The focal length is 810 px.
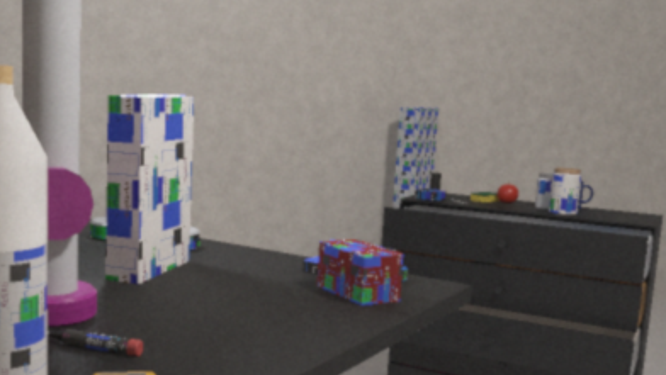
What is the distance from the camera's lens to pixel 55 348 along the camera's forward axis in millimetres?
885

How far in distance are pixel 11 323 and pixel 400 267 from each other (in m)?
0.641

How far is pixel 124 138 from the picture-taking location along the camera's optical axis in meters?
1.178

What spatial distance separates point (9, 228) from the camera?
2.177ft

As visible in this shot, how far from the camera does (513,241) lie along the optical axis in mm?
2561

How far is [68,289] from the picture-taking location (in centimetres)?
99.1

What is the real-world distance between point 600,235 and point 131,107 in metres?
1.690

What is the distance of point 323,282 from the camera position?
124.6 cm

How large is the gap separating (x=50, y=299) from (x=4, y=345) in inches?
11.46

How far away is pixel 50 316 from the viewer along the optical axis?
0.955 m

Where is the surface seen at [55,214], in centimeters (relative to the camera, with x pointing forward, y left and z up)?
(95.3, 33.5, -3.3)

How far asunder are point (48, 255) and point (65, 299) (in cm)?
5.9

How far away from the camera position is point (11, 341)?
2.217ft

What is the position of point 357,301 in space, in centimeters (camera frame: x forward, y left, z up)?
(117.3, -3.4, -16.4)
